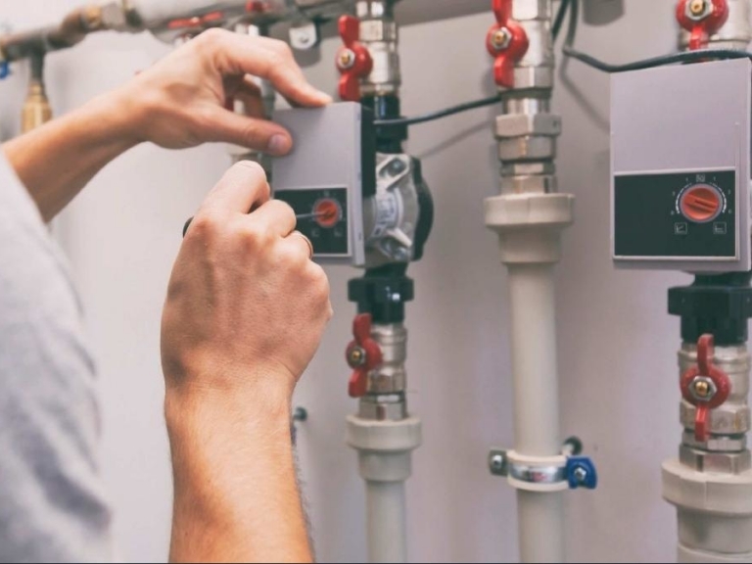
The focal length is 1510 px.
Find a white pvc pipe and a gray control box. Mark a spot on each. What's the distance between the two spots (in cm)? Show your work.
White pvc pipe: at (537, 404), depth: about 104.9 cm
Gray control box: at (328, 176), depth: about 96.4 cm
Offset across the image: about 21.3 cm
Depth offset = 104.9 - 96.4 = 8.5 cm
Straight-line distance = sqrt(offset across the image^2 + depth offset^2) = sqrt(21.3^2 + 8.5^2) = 22.9 cm
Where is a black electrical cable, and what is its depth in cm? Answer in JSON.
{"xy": [440, 113], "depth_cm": 108.1}
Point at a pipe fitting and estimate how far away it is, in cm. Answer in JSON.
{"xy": [527, 125], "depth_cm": 99.7}
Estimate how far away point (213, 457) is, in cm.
74.4
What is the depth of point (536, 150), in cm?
100.0
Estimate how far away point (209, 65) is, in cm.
101.3
